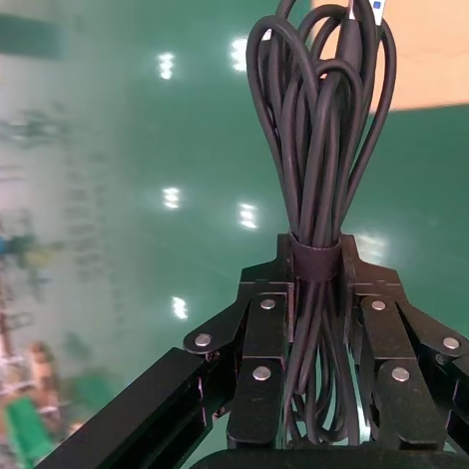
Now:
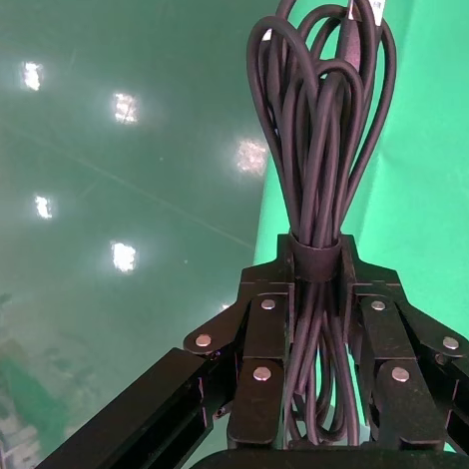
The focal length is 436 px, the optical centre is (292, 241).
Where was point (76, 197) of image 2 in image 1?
hidden
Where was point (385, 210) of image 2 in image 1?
out of view
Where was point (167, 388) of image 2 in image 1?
on the gripper
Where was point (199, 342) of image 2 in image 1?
on the gripper
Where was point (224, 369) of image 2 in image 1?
on the gripper
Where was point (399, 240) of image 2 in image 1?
out of view
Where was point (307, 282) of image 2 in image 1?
moved
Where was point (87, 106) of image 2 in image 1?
hidden
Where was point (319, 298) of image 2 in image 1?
moved
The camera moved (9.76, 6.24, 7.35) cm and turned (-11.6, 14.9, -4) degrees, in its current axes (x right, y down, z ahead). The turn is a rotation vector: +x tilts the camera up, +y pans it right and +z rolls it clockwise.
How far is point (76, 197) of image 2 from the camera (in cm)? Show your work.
Same point in image 1: hidden, so can't triangulate
Depth ≈ 65.3 cm
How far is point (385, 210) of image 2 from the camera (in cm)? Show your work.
Same point in image 1: out of view, so can't triangulate
Depth ≈ 38.7 cm
